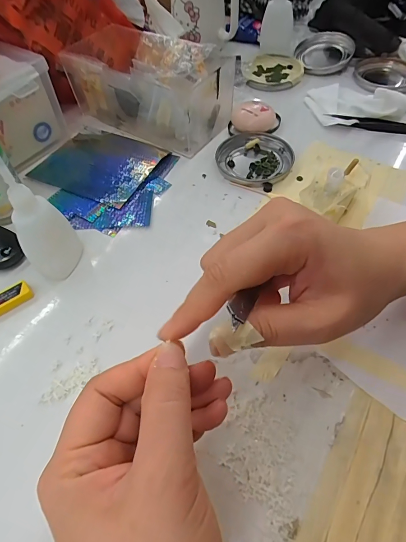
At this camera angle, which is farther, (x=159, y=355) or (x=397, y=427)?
(x=397, y=427)

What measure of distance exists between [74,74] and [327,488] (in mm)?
441

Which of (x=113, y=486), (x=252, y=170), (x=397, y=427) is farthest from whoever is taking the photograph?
(x=252, y=170)

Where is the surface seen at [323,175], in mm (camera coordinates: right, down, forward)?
(106, -84, 299)

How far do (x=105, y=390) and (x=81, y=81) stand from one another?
36.2cm

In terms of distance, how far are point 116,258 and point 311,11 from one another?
543 millimetres

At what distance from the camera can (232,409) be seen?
22.0cm

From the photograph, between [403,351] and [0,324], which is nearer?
[403,351]

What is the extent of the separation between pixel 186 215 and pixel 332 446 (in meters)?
0.218

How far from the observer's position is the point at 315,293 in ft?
0.550

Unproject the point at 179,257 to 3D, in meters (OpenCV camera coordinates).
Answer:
(-0.020, -0.012, 0.295)

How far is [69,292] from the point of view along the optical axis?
10.89 inches

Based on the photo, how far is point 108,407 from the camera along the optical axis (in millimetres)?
153

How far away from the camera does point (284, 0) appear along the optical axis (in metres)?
0.442

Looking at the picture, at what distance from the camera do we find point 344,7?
1.507 ft

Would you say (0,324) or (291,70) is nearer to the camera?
(0,324)

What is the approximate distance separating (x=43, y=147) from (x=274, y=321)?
34.7 centimetres

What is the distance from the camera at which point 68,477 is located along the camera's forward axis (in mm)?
134

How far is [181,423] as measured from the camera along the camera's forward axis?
0.130 meters

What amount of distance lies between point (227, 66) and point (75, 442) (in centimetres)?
36.7

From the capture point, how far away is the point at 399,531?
176 millimetres

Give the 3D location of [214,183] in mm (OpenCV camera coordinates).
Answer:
(12, -89, 345)

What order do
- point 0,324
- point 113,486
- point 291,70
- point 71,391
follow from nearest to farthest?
point 113,486
point 71,391
point 0,324
point 291,70
